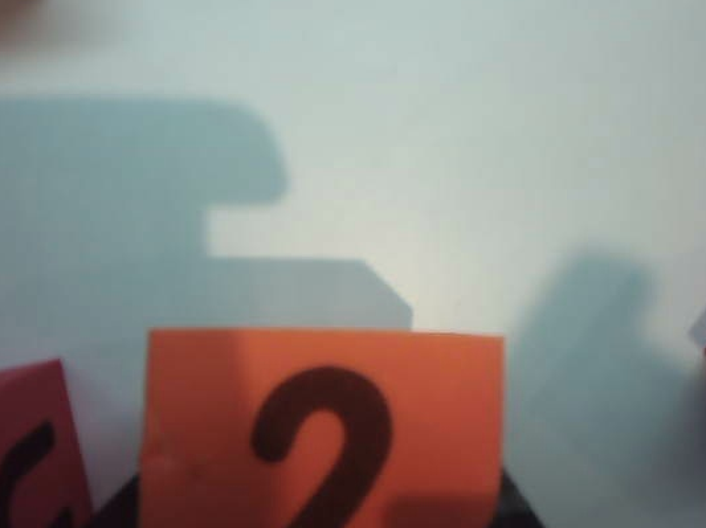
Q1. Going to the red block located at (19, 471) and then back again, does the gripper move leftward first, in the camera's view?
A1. Yes

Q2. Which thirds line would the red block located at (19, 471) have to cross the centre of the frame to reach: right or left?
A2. Right

